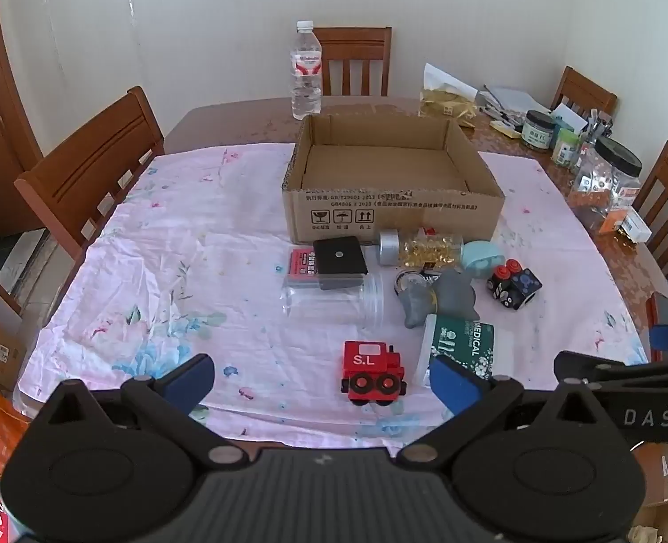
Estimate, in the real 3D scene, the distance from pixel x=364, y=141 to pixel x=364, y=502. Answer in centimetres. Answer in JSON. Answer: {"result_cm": 56.2}
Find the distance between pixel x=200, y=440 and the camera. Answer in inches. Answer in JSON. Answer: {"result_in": 2.4}
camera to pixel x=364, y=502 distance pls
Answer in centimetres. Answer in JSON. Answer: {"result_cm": 4.6}
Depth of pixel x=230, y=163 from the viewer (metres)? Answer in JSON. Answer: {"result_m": 0.527}
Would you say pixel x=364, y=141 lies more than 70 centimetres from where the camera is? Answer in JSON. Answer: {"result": false}
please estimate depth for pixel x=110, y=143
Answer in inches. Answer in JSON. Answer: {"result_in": 21.1}
